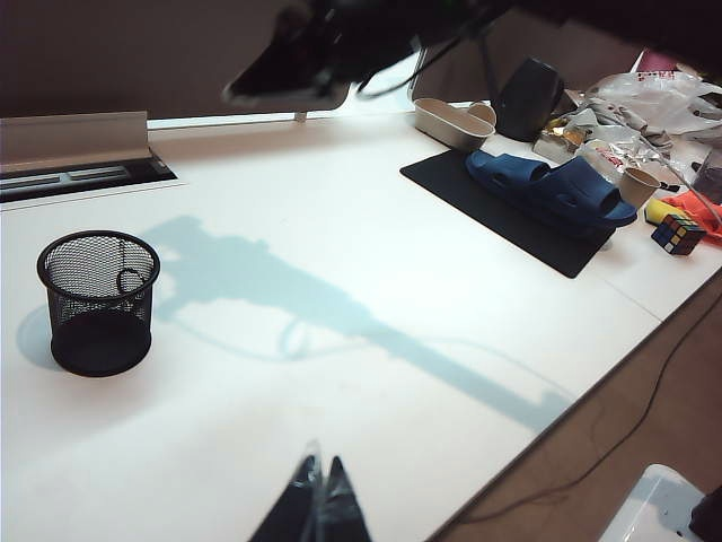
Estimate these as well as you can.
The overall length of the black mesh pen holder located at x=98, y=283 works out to thirteen centimetres.
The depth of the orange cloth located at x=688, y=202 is one hundred seventeen centimetres.
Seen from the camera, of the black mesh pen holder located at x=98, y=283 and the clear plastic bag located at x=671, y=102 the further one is the clear plastic bag.
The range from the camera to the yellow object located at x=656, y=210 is one hundred eleven centimetres.
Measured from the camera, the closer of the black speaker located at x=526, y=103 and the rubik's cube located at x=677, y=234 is the rubik's cube.
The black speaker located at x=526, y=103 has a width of thirteen centimetres.
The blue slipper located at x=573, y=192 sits eighty-nine centimetres from the camera.
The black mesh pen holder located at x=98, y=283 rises ten centimetres from the tabletop.
